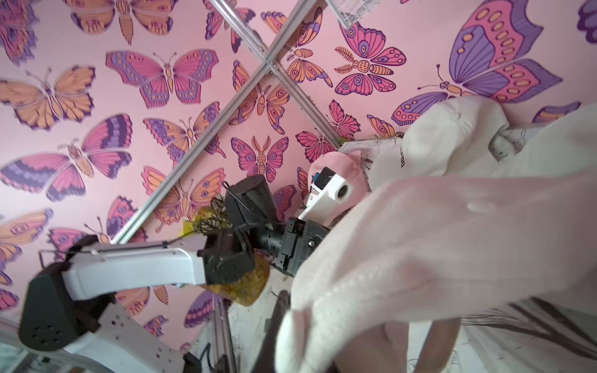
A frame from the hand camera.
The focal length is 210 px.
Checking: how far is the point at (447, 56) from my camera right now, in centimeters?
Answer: ~38.5 centimeters
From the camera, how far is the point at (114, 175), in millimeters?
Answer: ~619 millimeters
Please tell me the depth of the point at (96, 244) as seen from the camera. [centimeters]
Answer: ~30.8 centimeters
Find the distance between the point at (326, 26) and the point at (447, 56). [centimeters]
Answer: ~27.4 centimeters
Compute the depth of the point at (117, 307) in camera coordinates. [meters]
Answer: ~0.362 meters
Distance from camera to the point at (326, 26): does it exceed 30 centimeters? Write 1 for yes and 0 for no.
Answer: 1
